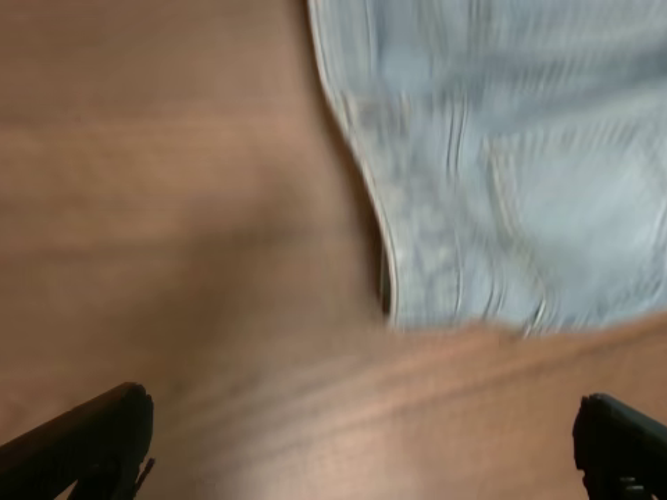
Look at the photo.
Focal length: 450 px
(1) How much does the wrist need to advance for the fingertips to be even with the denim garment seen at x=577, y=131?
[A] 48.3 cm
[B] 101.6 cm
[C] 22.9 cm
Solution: C
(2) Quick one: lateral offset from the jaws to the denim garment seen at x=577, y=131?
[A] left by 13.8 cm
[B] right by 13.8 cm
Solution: B
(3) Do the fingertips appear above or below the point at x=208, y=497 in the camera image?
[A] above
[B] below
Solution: A
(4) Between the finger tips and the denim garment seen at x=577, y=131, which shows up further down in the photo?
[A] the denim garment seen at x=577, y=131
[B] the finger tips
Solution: B
